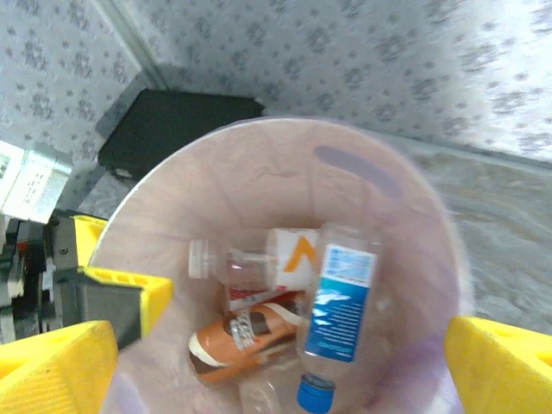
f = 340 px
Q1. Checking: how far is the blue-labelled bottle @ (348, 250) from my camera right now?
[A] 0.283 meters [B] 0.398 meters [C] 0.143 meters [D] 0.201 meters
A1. [A]

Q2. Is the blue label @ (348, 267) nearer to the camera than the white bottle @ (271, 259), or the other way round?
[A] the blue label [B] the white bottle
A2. [A]

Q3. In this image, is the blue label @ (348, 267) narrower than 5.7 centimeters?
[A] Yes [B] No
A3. [A]

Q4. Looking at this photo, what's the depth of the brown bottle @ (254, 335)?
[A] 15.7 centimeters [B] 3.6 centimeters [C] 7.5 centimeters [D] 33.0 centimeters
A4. [D]

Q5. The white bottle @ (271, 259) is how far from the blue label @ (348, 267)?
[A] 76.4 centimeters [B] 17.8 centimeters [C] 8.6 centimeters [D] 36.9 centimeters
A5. [C]

